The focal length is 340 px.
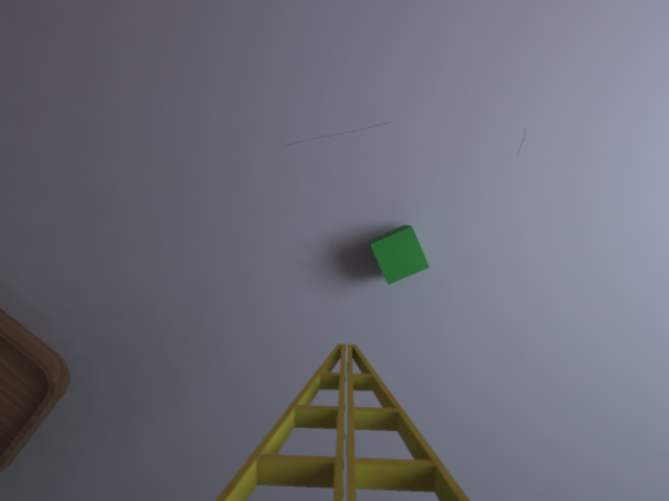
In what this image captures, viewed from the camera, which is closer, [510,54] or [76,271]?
[510,54]

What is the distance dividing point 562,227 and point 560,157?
46 millimetres

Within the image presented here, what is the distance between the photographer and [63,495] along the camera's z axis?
26.8 cm

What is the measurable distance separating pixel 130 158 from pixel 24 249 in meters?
0.106

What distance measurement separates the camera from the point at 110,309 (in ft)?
0.813

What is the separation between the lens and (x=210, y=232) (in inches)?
9.36

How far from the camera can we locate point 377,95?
0.222m

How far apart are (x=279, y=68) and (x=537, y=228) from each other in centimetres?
20.2

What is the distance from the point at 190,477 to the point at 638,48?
0.429 metres

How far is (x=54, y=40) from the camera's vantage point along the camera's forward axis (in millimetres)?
228

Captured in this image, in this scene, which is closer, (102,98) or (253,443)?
(102,98)

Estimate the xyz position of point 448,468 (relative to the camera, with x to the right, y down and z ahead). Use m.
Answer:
(0.084, 0.161, 0.249)

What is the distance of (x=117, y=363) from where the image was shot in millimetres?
253

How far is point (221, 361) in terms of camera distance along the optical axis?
0.248m

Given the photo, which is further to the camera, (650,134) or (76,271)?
(76,271)

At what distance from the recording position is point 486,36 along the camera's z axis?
8.45 inches

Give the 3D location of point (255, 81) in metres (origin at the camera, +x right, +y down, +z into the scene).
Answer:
(-0.052, -0.112, 0.225)
